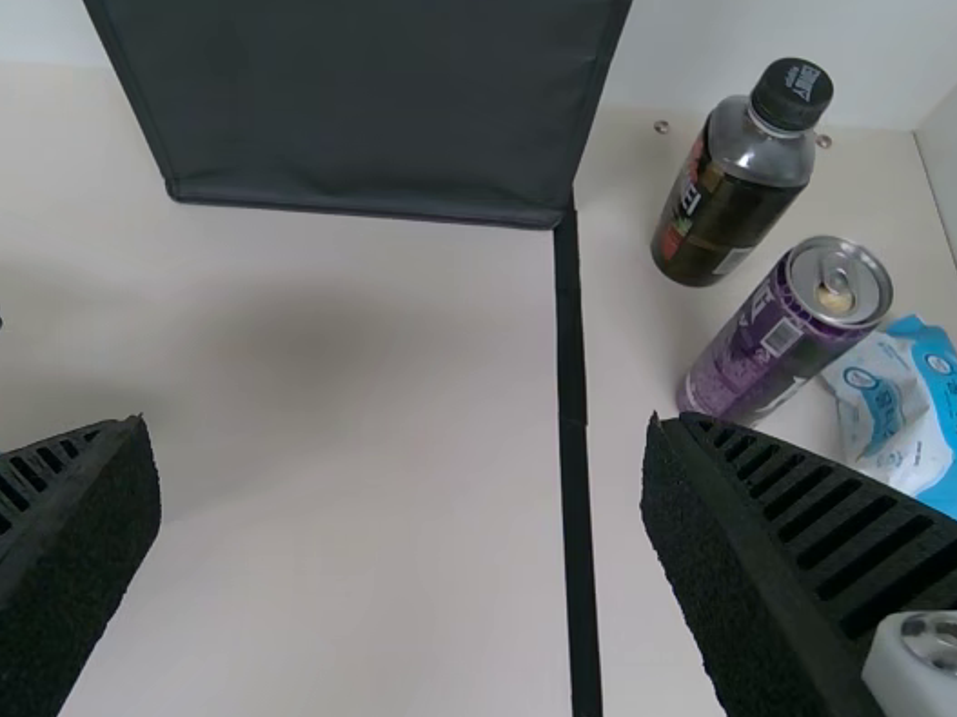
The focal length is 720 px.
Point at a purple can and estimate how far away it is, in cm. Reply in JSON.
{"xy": [776, 338], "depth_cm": 37.1}
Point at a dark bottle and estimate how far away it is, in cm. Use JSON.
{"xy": [739, 180], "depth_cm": 42.9}
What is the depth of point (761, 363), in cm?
39.2
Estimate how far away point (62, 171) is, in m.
0.535
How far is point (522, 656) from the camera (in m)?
0.411
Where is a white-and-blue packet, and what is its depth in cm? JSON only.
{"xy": [923, 420], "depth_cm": 41.6}
